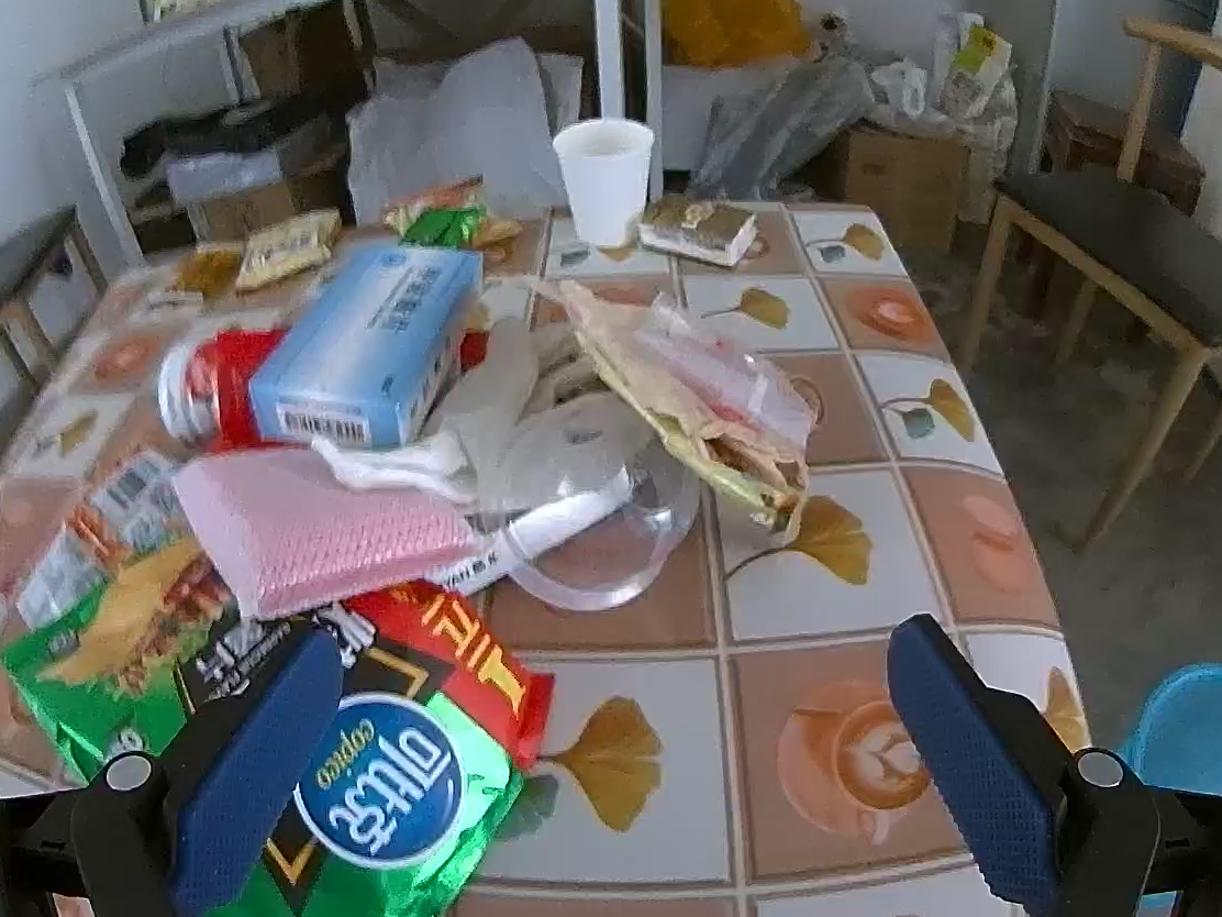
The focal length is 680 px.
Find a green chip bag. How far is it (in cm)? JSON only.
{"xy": [337, 832], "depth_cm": 16.8}
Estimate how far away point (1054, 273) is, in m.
1.152
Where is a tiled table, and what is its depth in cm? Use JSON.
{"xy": [832, 601], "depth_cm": 26.3}
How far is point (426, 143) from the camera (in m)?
1.315
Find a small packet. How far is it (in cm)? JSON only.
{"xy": [700, 230], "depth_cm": 45.9}
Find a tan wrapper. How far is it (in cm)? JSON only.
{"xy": [700, 404], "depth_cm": 23.2}
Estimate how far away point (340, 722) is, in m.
0.182
